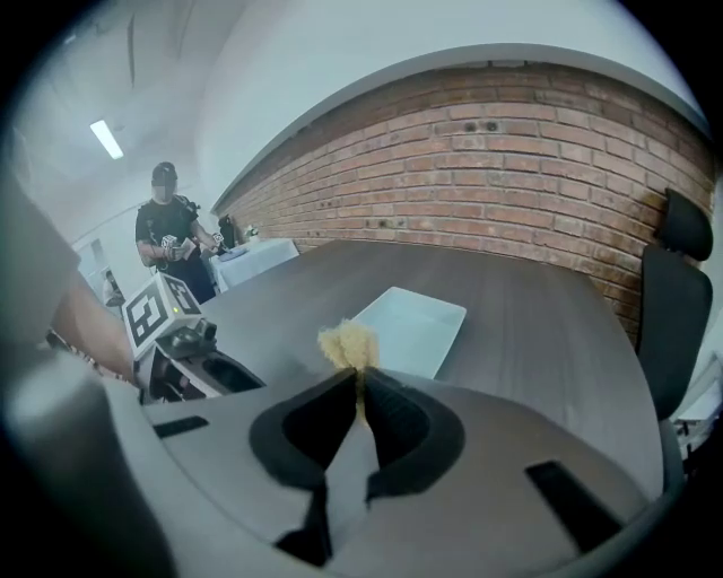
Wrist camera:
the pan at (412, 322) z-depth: 12.6 in
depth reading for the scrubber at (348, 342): 4.7 in
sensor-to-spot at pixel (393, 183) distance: 25.4 in
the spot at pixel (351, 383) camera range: 3.9 in
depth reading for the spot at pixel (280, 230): 55.1 in
